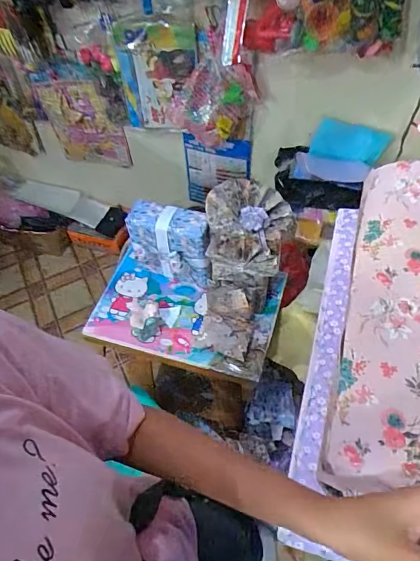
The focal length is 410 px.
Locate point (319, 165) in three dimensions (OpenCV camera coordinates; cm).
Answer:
(34.2, -35.8, 128.3)

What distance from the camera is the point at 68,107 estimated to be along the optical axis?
137.4 centimetres

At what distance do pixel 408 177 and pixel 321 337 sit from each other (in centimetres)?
25.0

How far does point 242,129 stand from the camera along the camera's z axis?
4.225ft

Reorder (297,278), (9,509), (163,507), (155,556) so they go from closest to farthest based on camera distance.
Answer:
(9,509) < (155,556) < (163,507) < (297,278)

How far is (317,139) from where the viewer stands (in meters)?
1.264

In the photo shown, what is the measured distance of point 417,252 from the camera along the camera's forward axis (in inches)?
19.54

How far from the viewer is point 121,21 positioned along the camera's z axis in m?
1.060

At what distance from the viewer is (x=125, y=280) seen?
1.170m

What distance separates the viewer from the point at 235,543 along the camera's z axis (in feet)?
3.882

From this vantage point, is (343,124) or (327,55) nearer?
(327,55)

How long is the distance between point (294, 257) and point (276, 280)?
0.241 meters

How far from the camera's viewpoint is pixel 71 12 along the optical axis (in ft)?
3.513

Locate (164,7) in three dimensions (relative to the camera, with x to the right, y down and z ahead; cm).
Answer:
(-11.2, -66.5, 100.6)

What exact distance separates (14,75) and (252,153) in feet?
2.596

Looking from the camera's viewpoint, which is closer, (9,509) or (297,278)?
(9,509)

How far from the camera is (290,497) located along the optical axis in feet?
1.085

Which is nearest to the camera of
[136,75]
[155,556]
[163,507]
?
[155,556]

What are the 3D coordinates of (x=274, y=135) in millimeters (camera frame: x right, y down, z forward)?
(201, -451, 1282)

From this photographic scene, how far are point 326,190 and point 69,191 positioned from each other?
1102mm

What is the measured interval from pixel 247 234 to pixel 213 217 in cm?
9.6

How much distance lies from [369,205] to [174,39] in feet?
2.635

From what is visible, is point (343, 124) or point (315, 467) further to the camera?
point (343, 124)
